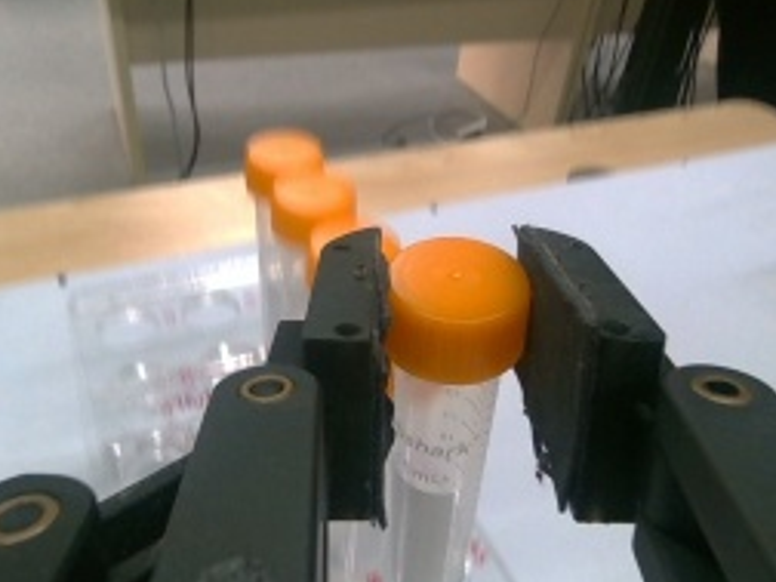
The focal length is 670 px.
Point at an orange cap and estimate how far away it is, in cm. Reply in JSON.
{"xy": [284, 149], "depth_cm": 17.6}
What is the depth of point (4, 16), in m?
2.49
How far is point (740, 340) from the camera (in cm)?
31.7
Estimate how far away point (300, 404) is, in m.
0.07
